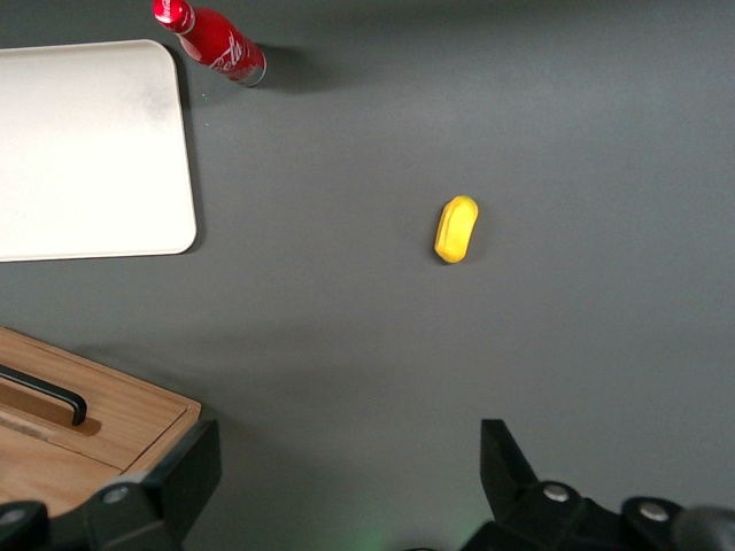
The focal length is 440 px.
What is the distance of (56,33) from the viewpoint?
0.54 metres

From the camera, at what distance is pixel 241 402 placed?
2.062 feet

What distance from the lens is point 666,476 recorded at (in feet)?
2.06

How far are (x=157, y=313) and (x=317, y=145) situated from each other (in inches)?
12.52

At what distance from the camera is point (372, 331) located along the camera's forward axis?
600 mm

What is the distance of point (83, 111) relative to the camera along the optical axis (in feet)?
1.82

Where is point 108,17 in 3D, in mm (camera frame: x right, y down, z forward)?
(-323, -316, 536)

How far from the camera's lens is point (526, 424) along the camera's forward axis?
0.62 metres

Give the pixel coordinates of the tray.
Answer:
(89, 148)

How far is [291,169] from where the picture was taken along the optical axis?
0.56 meters

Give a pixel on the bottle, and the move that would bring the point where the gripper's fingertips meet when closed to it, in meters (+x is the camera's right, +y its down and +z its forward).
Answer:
(211, 41), offset (-0.141, -0.274, 0.257)

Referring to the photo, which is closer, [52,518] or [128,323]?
[52,518]

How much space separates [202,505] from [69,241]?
596 mm

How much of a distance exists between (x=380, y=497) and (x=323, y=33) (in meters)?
0.64

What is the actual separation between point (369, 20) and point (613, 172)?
1.160 ft

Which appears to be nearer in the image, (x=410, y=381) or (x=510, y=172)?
(x=510, y=172)

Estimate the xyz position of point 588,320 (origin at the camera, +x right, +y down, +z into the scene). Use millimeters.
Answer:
(288, 60, 587)

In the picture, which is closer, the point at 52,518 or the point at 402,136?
the point at 52,518

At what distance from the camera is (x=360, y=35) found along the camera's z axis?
528 millimetres
